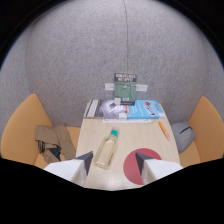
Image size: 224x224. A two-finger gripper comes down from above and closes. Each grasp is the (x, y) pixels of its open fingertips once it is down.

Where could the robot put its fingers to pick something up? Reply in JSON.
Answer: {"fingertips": [[159, 133], [167, 129]]}

